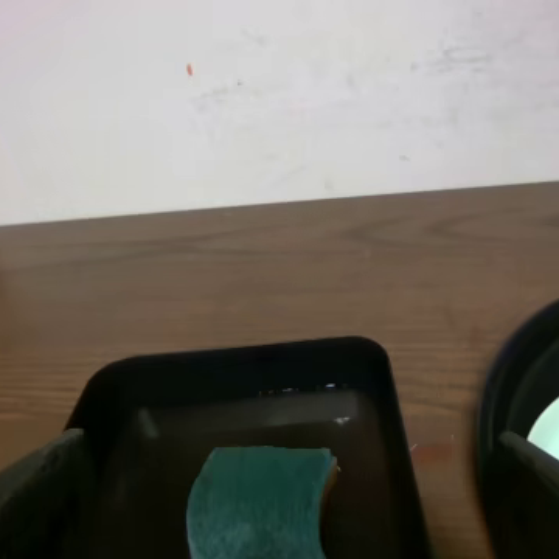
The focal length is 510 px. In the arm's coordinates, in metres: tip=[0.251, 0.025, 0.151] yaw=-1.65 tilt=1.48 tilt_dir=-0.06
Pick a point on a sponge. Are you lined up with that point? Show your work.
Sponge: at (261, 500)
Going straight down, the gripper lands: below the image
Offset right in the image ~ -0.031 m
Offset up in the image ~ 0.087 m
Image right, in the arm's axes = (cos(yaw), sin(yaw)) = (cos(-1.65), sin(-1.65)) = (-0.079, -0.997)
Image up, in the arm's axes = (-sin(yaw), cos(yaw)) = (0.997, -0.079)
Move = offset right * image right + offset up * image up = -0.031 * (-0.079, -0.997) + 0.087 * (0.997, -0.079) = (0.089, 0.024) m
Target = tip + move = (0.251, 0.025) + (0.089, 0.024) = (0.340, 0.049) m
Distance to move = sqrt(0.089**2 + 0.024**2) = 0.092 m
Lined up (within 0.02 m)? 0.092 >= 0.02, so no
